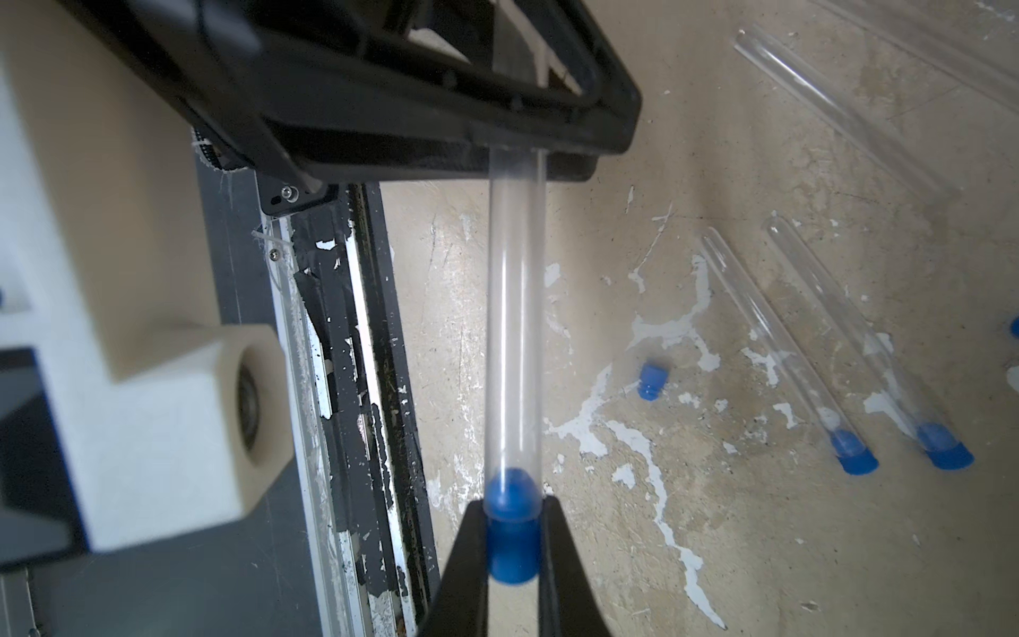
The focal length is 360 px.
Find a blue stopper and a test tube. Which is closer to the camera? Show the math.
Blue stopper: pixel (511, 492), depth ~ 8.4 cm
Test tube: pixel (857, 461), depth ~ 20.6 cm
Compare the depths: 8.4 < 20.6
Answer: blue stopper
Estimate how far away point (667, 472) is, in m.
0.243
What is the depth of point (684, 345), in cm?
24.0
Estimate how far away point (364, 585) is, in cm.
29.9
